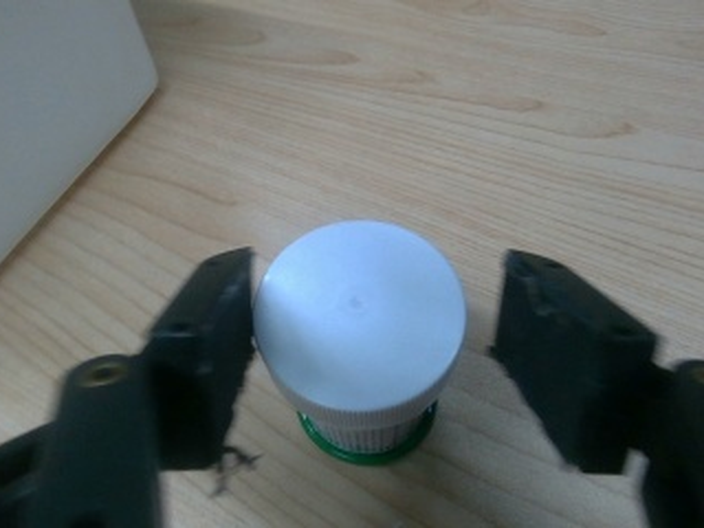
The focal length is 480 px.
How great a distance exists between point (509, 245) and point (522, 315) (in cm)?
7.5

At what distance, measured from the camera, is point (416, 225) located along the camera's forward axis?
0.17 meters

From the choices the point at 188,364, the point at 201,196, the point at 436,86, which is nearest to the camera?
the point at 188,364

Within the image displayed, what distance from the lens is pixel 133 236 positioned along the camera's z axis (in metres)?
0.17

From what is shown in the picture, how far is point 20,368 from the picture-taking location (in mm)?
146

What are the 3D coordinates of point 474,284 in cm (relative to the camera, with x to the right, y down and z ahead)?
(3.8, 0.7, 15.3)

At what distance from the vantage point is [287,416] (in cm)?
13.4

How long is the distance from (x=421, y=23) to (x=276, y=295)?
192mm

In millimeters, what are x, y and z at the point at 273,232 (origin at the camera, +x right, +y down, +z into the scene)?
(-28, -11, 169)

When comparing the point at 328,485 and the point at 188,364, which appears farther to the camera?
the point at 328,485

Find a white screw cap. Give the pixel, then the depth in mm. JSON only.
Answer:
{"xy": [359, 306], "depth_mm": 90}

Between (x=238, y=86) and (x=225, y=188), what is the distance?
61 mm

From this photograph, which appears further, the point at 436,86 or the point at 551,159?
the point at 436,86

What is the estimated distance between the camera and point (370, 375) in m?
0.08

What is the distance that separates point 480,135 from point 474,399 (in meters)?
0.10

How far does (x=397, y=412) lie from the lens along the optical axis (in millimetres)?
83

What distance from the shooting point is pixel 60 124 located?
0.17 meters

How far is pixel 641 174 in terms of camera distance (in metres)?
0.17
